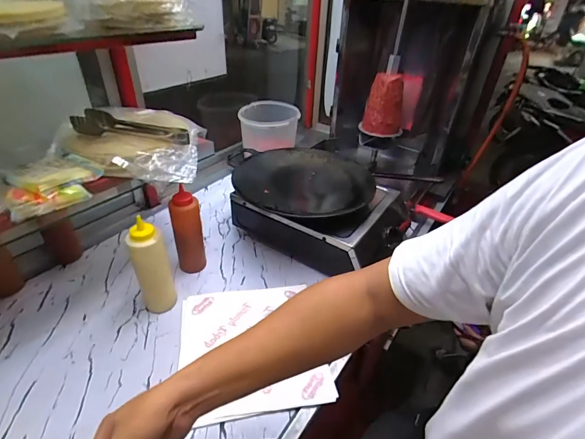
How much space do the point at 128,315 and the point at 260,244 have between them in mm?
328

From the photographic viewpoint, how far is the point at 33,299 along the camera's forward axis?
0.663m

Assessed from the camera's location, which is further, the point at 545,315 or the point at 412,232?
the point at 412,232

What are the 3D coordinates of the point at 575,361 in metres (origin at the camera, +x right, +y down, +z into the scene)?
(0.177, 0.089, 0.209)

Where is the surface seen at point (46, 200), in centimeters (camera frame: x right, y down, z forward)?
(-33.7, -2.6, 45.9)

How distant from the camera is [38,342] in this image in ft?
1.942

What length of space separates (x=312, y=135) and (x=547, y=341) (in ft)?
4.157

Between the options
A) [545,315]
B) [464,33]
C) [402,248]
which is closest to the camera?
[545,315]

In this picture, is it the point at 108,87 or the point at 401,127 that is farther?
the point at 401,127

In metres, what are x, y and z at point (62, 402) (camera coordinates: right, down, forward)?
(-0.354, 0.282, 0.514)

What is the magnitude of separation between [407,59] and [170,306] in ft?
2.766

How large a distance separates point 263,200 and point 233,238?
0.185 metres

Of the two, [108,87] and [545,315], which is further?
[108,87]

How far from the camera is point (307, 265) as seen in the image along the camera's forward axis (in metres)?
0.773

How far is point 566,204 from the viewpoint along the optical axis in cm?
23.6

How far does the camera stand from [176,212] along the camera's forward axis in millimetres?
672

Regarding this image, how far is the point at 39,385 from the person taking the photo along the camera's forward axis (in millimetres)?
535

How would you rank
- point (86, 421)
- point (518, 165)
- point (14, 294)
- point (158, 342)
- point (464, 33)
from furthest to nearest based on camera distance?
point (518, 165)
point (464, 33)
point (14, 294)
point (158, 342)
point (86, 421)

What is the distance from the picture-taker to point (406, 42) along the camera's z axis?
860mm

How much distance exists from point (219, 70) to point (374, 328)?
0.884 m

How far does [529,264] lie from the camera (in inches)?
9.89

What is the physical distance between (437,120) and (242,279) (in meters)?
0.804

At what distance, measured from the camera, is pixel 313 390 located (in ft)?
1.763
